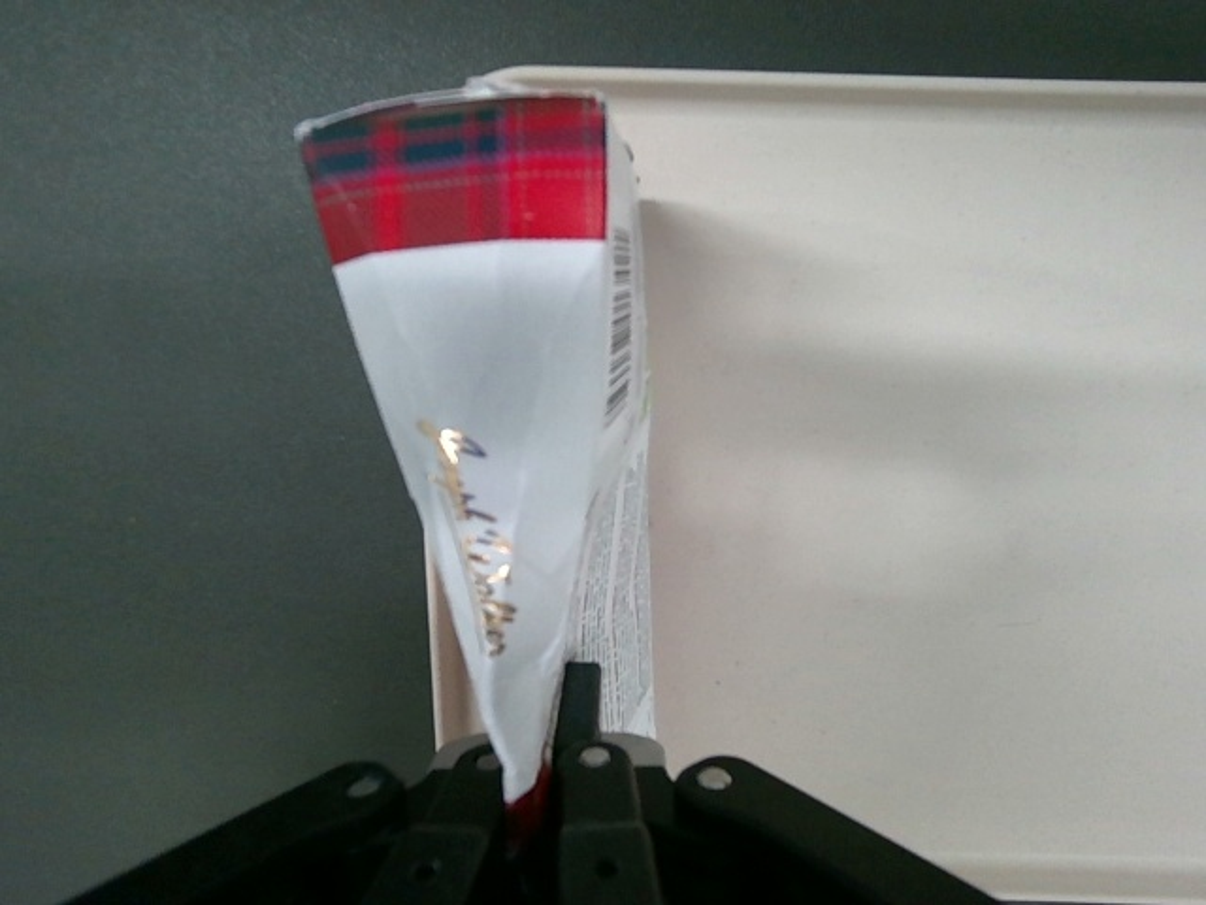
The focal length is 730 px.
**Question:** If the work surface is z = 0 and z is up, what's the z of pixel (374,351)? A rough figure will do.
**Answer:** 0.12 metres

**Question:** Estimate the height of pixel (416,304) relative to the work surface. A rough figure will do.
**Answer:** 0.12 metres

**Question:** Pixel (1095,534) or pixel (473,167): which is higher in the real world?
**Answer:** pixel (473,167)

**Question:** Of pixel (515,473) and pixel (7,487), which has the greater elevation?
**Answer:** pixel (515,473)

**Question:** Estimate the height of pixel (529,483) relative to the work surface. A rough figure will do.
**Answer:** 0.12 metres

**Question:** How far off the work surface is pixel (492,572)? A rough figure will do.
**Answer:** 0.12 metres

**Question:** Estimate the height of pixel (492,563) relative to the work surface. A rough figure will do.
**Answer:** 0.12 metres

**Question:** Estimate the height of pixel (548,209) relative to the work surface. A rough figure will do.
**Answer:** 0.11 metres

